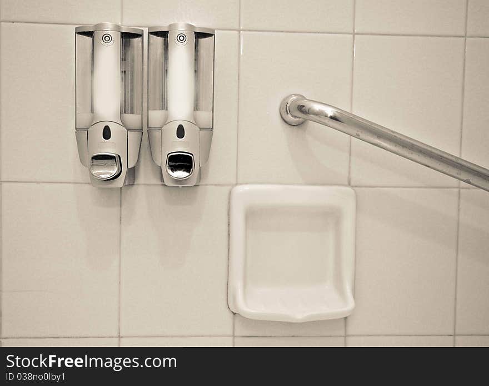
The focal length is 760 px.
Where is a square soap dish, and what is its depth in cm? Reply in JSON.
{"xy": [292, 252], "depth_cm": 103.9}
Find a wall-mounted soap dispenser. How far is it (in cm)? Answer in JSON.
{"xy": [108, 102], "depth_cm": 94.9}
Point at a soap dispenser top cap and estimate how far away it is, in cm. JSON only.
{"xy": [180, 28], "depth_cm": 94.8}
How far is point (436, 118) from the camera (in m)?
1.043
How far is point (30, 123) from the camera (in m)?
1.004
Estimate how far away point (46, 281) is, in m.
1.015
